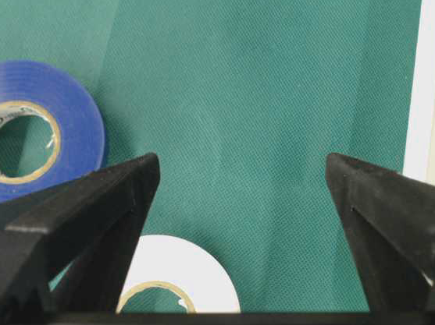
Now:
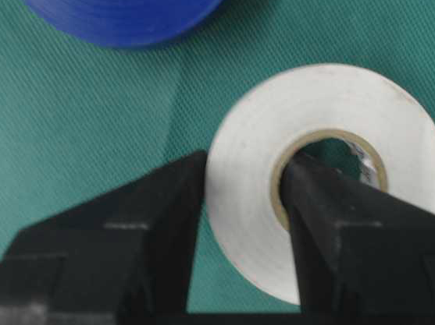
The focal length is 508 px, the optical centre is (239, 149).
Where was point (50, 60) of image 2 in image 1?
out of view
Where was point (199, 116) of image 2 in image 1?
hidden
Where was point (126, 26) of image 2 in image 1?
hidden
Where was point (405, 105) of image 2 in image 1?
[210, 269]
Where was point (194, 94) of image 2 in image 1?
hidden
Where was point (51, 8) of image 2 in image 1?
out of view
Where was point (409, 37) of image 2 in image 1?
[223, 218]
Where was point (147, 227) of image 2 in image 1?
on the gripper
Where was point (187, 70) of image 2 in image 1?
hidden
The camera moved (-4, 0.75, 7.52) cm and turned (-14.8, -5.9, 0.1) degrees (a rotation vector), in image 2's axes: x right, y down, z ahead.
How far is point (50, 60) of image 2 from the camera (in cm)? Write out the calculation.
In image 1: out of view, so can't triangulate
Depth: about 16.8 cm
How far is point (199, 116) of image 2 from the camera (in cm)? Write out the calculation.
In image 1: hidden, so can't triangulate
Depth: about 17.2 cm
